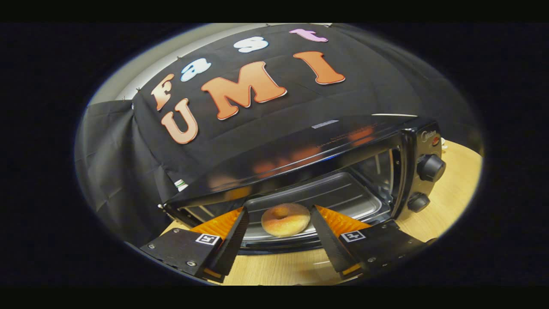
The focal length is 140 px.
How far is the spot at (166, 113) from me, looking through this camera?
approximately 66.1 cm
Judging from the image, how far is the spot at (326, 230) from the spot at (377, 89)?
approximately 85.9 cm
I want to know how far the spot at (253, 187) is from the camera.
approximately 12.5 cm
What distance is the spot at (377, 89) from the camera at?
approximately 54.0 cm
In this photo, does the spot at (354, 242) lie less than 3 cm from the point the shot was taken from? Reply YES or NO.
NO
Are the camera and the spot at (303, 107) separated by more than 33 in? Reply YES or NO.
NO
